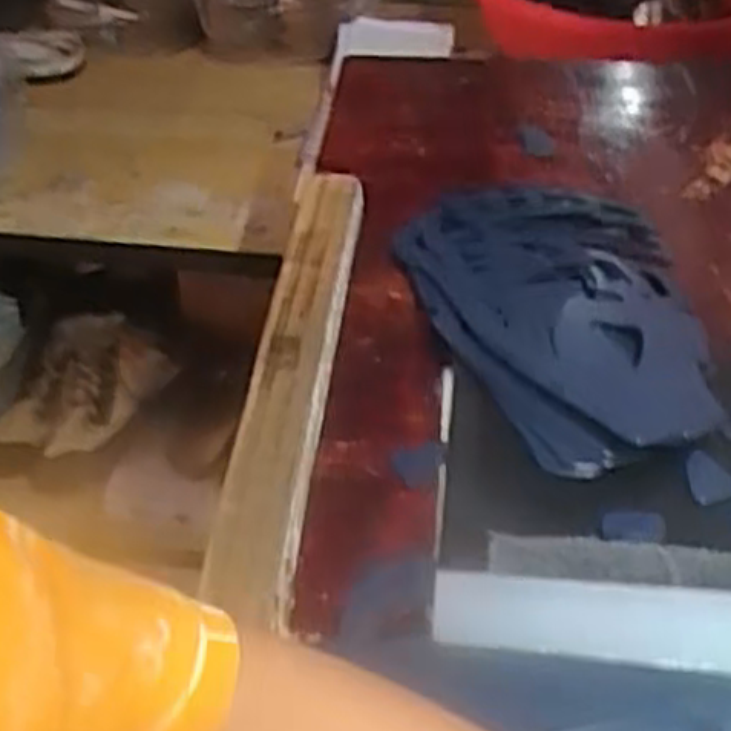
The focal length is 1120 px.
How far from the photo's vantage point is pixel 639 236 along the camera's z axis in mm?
691

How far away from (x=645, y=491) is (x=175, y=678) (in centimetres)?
30.8

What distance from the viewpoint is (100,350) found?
1433 millimetres

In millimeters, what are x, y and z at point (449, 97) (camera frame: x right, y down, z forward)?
(63, -201, 835)

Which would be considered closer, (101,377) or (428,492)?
(428,492)

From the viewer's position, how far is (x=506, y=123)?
31.29 inches

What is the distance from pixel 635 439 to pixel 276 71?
34.28 inches

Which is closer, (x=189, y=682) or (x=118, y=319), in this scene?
(x=189, y=682)

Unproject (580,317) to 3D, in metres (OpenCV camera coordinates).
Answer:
(0.115, -0.026, 0.607)

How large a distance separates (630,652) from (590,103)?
0.535 m

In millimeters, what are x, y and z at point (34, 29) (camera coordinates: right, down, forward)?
(-416, -422, 1379)

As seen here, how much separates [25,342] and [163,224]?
0.428 metres

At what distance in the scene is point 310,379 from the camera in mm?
567

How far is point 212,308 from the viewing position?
1.423 meters

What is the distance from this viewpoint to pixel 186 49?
1.315m

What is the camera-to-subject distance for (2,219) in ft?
3.639

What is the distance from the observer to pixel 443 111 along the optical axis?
32.05 inches

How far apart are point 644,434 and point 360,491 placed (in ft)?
0.448

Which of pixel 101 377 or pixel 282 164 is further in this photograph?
pixel 101 377

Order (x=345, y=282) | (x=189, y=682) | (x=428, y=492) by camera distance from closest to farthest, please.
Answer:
1. (x=189, y=682)
2. (x=428, y=492)
3. (x=345, y=282)

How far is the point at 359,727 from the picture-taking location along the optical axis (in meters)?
0.285

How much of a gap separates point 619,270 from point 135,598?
1.430 ft

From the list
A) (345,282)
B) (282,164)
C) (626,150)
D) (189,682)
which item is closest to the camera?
(189,682)
